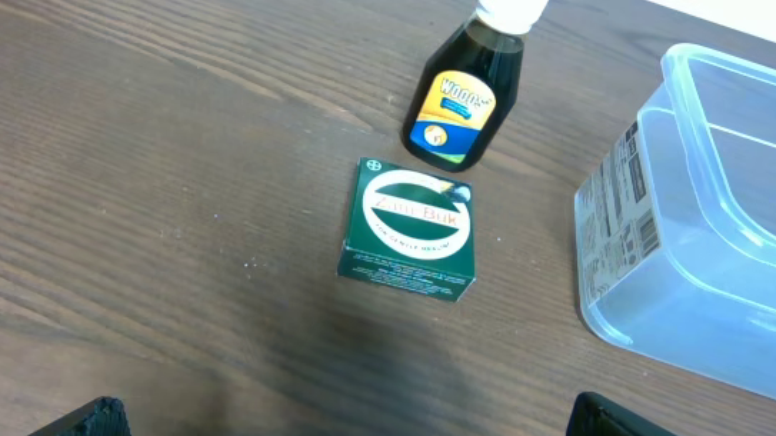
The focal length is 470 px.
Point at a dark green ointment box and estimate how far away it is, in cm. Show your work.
Pixel: (409, 242)
Edge pixels: (350, 215), (472, 244)
Size in pixels = sqrt((472 - 350)^2 + (244 - 215)^2) = 125 px
Physical size ≈ 6.2 cm
Depth = focal length * physical size / size in pixels = 470 * 6.2 / 125 = 23.3 cm
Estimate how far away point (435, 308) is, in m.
0.23
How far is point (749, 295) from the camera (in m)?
0.18
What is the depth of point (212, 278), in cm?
22.1
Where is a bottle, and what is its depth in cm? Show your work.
Pixel: (463, 102)
Edge pixels: (431, 58), (516, 91)
Size in pixels = sqrt((516 - 431)^2 + (91 - 58)^2) = 91 px
Physical size ≈ 4.9 cm
Depth = focal length * physical size / size in pixels = 470 * 4.9 / 91 = 25.3 cm
